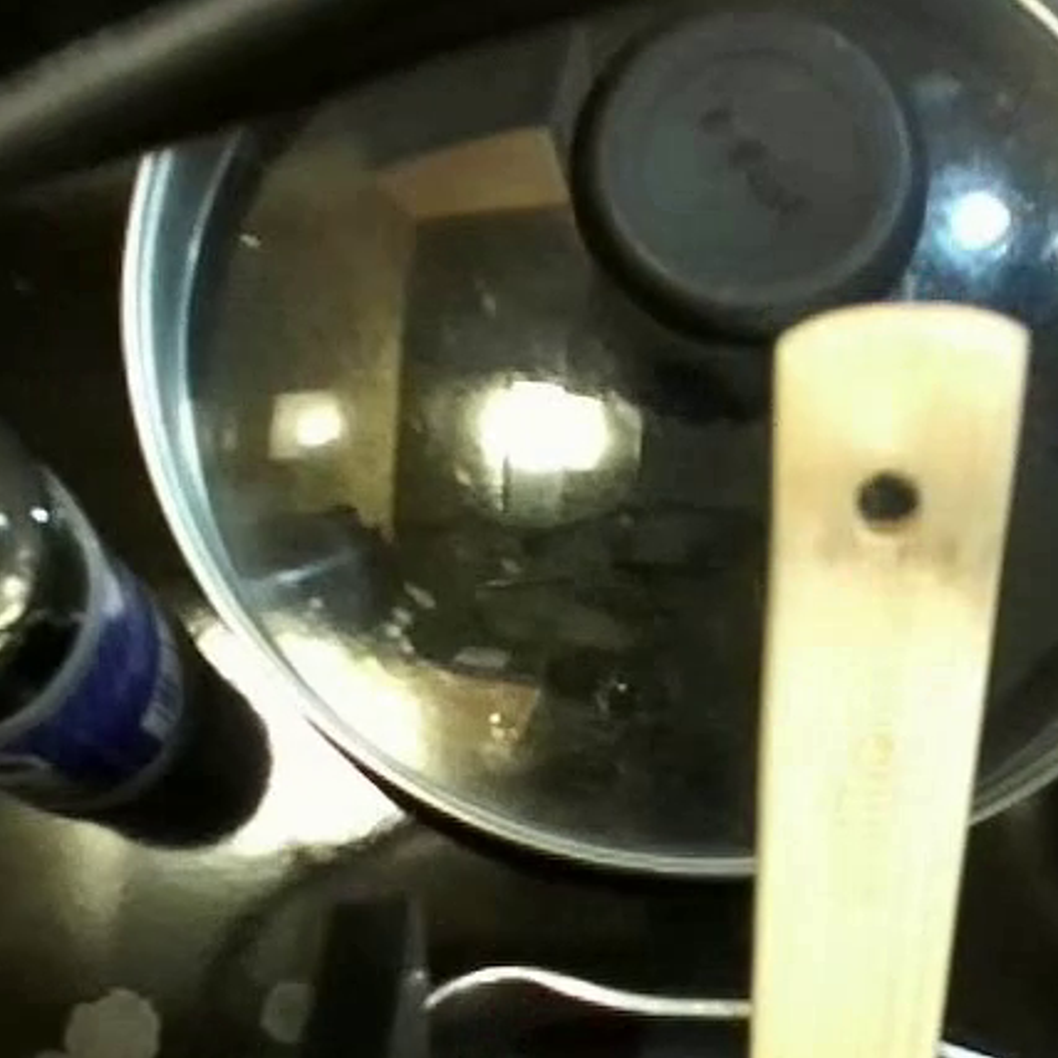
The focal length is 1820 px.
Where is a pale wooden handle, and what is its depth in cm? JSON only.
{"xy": [900, 380], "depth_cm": 19.0}
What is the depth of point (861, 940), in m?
0.22
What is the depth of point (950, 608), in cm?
19.9
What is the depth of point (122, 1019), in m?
0.34
